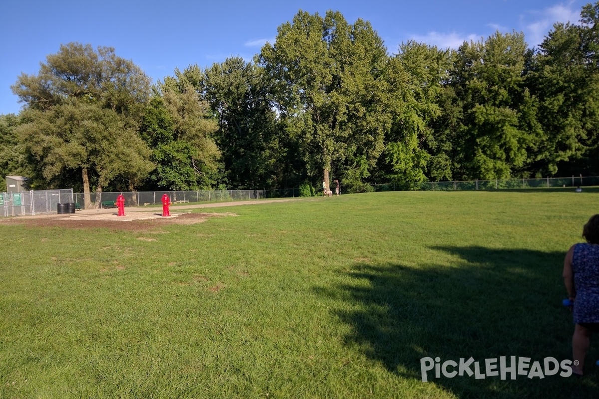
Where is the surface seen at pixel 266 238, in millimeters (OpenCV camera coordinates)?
(-1016, 1202, 11297)

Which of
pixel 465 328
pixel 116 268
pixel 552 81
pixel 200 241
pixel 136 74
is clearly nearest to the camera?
pixel 465 328

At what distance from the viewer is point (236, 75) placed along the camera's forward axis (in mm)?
51125

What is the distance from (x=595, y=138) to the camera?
49781mm

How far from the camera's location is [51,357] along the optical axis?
366 centimetres

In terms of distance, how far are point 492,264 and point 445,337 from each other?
399 cm

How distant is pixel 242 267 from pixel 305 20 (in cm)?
4229

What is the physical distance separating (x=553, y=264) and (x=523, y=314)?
11.1 feet

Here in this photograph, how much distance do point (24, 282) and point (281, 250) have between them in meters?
5.25

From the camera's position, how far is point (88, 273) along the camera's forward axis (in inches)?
285

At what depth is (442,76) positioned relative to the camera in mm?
52094

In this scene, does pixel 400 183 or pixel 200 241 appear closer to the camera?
pixel 200 241

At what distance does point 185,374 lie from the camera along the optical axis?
10.9 feet

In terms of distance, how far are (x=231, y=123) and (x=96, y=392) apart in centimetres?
5318

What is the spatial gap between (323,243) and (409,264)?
315 cm

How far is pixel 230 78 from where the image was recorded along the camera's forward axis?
50656 mm

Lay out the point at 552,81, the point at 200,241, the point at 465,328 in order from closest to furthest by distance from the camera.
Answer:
the point at 465,328, the point at 200,241, the point at 552,81

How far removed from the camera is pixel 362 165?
159 feet

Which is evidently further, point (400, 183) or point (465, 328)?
point (400, 183)

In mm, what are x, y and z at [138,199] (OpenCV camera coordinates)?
(-17345, 27, 39062)

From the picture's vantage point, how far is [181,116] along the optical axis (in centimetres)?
4322

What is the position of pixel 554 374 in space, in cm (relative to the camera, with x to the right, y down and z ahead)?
(230, 158, 328)

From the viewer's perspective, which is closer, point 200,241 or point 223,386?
point 223,386
